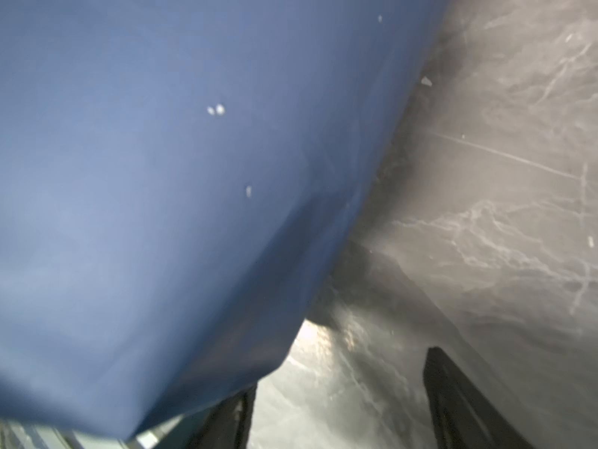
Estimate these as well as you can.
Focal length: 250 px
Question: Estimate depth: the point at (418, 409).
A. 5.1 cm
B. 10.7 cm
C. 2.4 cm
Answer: B

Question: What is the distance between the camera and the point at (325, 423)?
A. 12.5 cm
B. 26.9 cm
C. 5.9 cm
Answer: A

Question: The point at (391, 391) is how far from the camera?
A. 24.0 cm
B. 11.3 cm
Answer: B

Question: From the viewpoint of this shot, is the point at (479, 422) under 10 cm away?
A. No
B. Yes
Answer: B

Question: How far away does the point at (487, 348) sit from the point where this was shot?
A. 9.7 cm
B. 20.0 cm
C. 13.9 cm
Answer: A

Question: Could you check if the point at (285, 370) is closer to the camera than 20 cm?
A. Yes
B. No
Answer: A

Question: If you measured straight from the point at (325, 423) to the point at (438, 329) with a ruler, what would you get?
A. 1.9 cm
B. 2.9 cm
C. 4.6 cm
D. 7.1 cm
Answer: D

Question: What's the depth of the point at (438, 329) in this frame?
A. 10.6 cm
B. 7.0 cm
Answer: A

